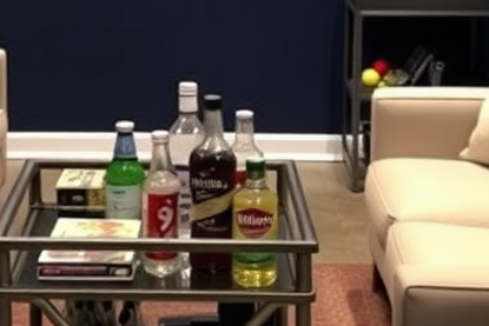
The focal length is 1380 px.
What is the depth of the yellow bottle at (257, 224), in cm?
247.9
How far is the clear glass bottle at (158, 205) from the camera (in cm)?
251.2
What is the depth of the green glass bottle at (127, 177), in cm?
264.6
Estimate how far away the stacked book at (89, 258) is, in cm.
250.6
